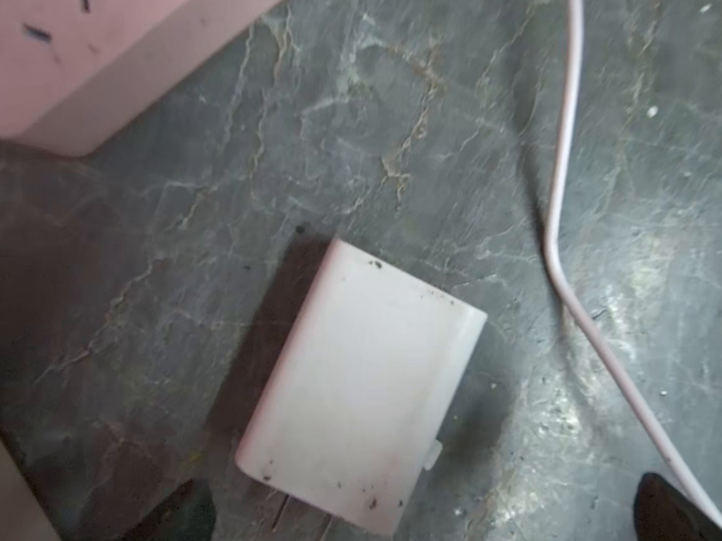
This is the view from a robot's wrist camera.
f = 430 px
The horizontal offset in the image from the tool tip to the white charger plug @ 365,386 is 15 mm to the left.
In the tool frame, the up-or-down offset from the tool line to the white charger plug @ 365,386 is 10 mm up.
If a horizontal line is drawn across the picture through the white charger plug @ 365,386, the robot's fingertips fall below it.
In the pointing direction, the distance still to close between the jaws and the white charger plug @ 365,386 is 22 mm.
